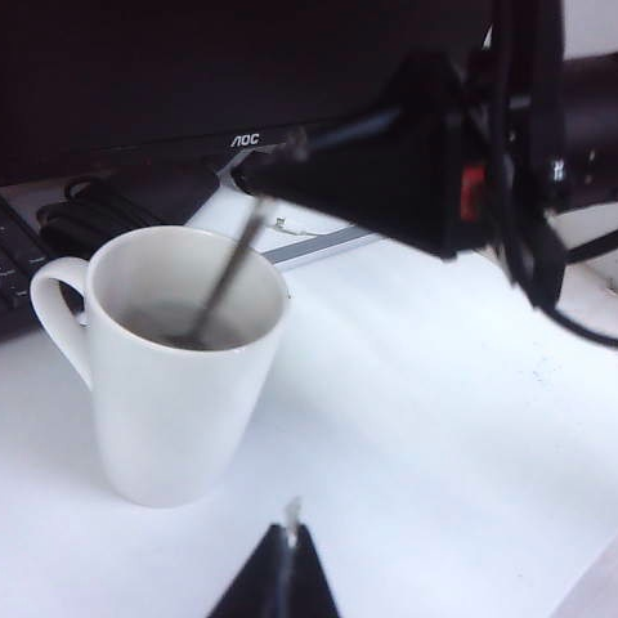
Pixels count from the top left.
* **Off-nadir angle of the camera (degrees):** 50°
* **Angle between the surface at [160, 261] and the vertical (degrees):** 12°
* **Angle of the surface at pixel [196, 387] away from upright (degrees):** 3°
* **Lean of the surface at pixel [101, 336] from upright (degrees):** 3°
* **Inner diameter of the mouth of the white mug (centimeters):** 7.6 cm
